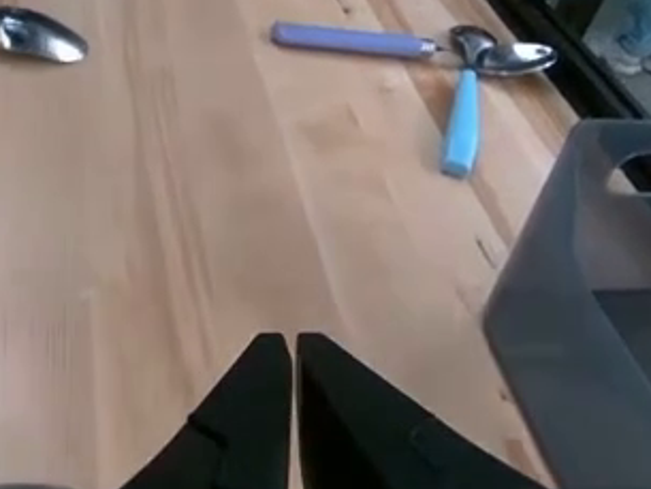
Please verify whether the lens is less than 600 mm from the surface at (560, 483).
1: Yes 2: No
1
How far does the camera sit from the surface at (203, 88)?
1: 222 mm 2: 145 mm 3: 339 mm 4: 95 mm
3
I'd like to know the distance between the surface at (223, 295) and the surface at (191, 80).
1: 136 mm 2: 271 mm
1
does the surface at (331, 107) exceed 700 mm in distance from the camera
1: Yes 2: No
2
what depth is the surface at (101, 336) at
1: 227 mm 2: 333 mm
1
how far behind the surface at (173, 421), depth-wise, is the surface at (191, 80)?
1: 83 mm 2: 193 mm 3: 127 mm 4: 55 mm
3
